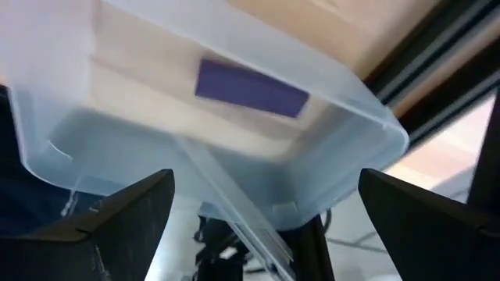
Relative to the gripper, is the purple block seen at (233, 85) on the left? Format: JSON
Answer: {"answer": true}
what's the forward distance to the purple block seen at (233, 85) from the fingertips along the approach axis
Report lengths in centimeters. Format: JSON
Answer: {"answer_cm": 8.2}
